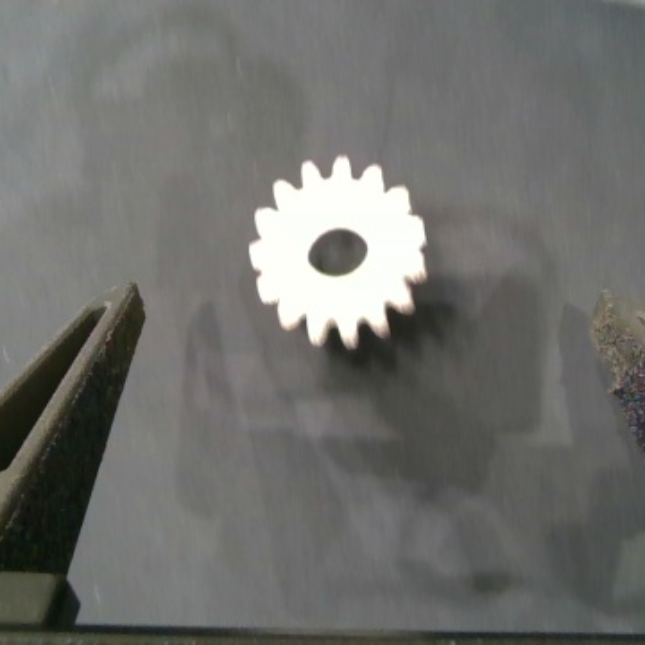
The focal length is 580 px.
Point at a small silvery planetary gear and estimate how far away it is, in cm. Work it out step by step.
Location: (341, 205)
Opposite edges: (254, 266), (425, 239)
Apparent size = sqrt((425 - 254)**2 + (266 - 239)**2) = 173 px
Actual size ~ 4.2 cm
Depth = focal length * actual size / apparent size = 580 * 4.2 / 173 = 14.1 cm
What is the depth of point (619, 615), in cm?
15.9
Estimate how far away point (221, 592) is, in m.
0.171
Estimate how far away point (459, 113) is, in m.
0.161
